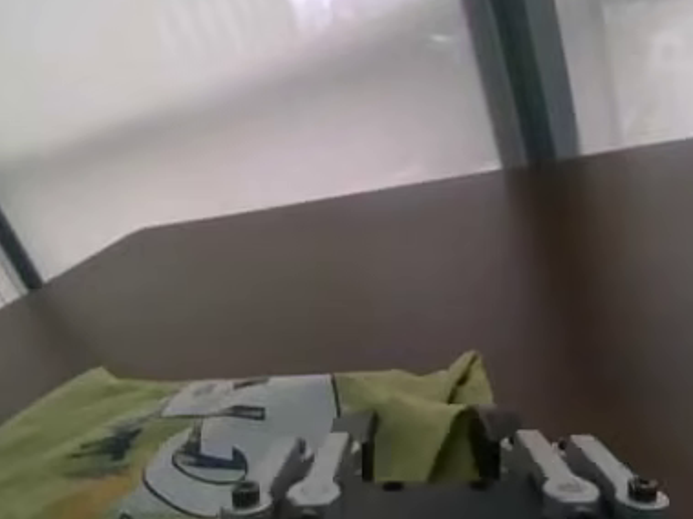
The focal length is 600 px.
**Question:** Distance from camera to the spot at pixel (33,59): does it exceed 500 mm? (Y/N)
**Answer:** Y

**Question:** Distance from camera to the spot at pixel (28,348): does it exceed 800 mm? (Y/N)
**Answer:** N

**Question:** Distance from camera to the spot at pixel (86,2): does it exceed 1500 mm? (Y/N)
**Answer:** N

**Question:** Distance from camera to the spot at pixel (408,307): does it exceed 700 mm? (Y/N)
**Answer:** N

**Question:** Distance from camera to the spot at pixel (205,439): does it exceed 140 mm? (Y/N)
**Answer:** Y

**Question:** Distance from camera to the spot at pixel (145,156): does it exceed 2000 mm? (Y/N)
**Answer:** N

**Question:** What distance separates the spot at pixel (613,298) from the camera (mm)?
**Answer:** approx. 316 mm

